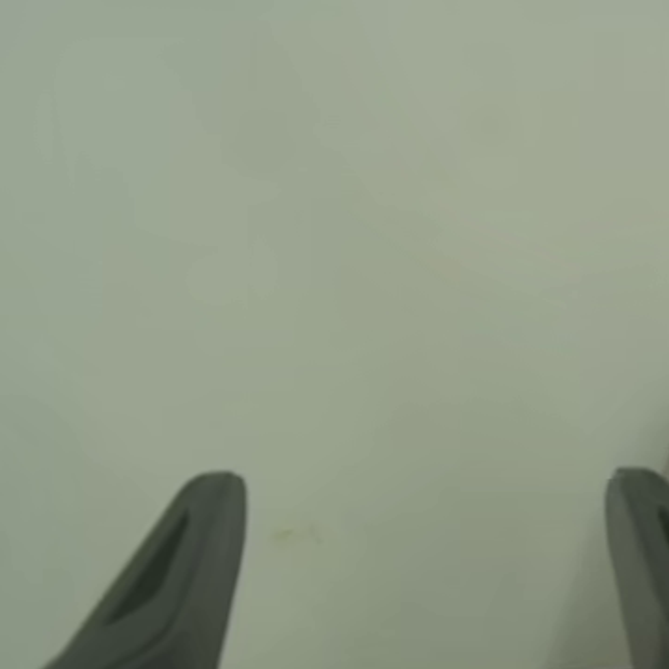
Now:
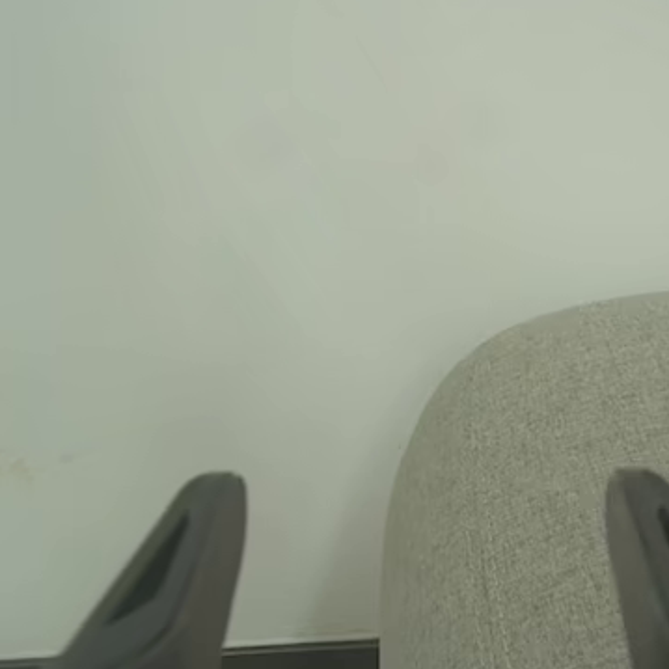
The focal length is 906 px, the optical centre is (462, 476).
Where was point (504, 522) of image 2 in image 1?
out of view
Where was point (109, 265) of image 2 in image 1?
[388, 360]
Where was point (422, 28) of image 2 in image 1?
[644, 141]
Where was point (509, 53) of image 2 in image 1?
out of view
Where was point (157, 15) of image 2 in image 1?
[429, 159]
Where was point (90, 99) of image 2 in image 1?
[376, 230]
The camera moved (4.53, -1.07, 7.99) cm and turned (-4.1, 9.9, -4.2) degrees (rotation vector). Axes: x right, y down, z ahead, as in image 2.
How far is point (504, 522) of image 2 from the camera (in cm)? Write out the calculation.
Match in image 1: out of view, so can't triangulate
Depth ≈ 29.5 cm
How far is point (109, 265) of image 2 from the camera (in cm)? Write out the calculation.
Match in image 1: (388, 360)
Lens distortion: small
With the camera's turn undone = (388, 360) rotated by (4.1, -9.9, 4.2) degrees = (236, 278)
Parallax in x = 236 − 109 = 127 px
Pixels from centre = 236 − 462 = -226 px
Depth = (focal length × move right − pixels from centre × move ahead) ÷ parallax = (906 × 4.53 − (-226) × 7.99) ÷ 127 = (4104.18 − (-1805.74)) ÷ 127 = 5909.92 ÷ 127 = 46.5 cm
